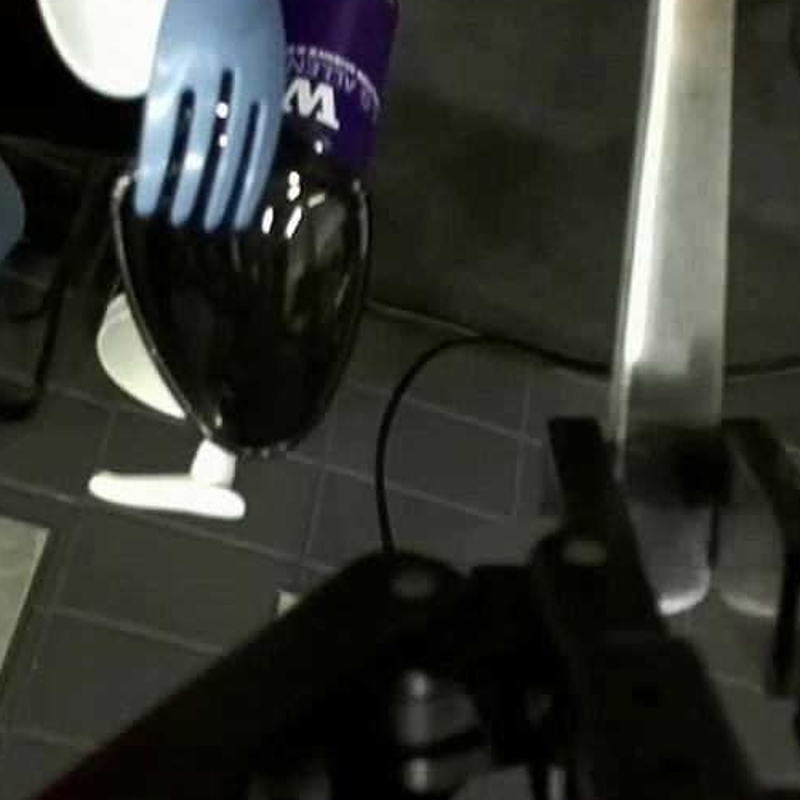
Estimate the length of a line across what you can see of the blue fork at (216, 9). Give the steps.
Real size ≈ 2.4 cm
Edges: (167, 2), (282, 20)
Size in pixels = √((282 - 167)² + (20 - 2)²) = 116 px
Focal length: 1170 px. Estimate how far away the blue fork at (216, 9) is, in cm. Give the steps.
Distance from the camera = focal length × real size / size in pixels = 1170 × 2.4 / 116 = 24.2 cm
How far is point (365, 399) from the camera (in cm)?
57.0
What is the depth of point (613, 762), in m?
0.087
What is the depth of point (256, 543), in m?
0.516
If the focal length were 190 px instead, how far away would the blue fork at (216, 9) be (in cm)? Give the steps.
Distance from the camera = focal length × real size / size in pixels = 190 × 2.4 / 116 = 3.9 cm
